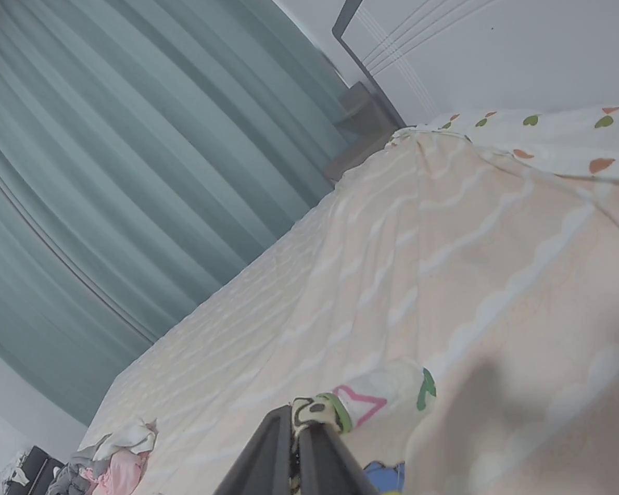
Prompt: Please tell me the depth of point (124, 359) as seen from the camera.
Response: 148.2 cm.

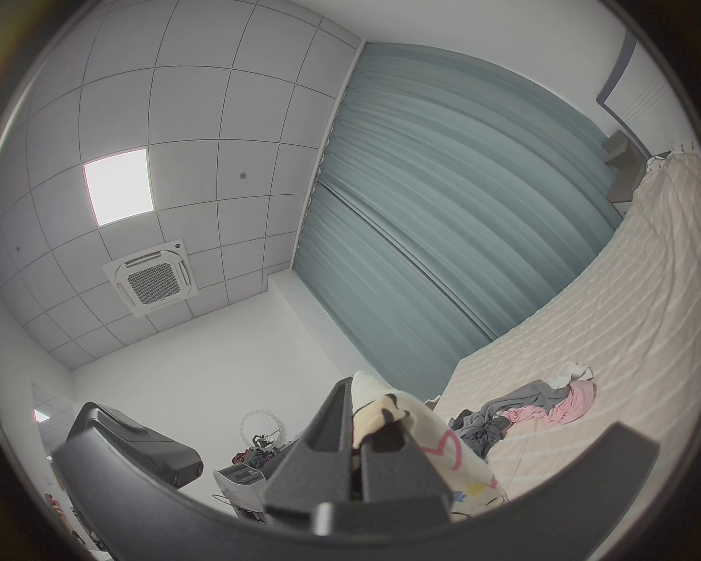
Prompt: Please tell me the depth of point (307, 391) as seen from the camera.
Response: 230.6 cm.

